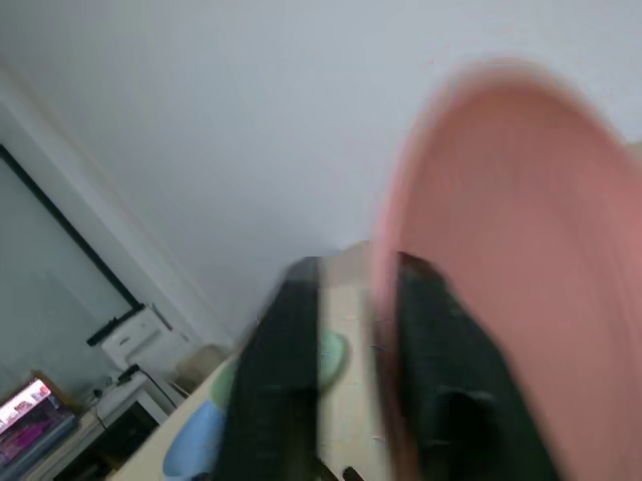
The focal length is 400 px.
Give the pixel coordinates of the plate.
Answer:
(501, 251)

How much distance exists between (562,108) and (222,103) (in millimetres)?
865

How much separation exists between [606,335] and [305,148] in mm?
764

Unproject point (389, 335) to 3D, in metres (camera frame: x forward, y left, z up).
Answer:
(0.075, -0.014, -0.018)

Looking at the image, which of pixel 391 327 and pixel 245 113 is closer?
pixel 391 327

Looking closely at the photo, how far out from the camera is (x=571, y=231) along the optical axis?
16.9 centimetres

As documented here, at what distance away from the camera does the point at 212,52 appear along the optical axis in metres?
0.854

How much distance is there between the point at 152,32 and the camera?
903 millimetres

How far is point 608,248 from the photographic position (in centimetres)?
17.6

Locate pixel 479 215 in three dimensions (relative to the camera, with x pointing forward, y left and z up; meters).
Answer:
(0.137, -0.057, 0.008)

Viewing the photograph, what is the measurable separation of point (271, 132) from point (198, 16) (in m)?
0.279

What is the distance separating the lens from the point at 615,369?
0.511 feet

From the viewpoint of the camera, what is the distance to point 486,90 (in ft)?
0.459

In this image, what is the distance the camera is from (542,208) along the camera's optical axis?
0.161m

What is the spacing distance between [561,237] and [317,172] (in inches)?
29.61

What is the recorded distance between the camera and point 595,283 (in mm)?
170

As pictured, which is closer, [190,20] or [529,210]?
[529,210]

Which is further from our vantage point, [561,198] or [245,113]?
[245,113]
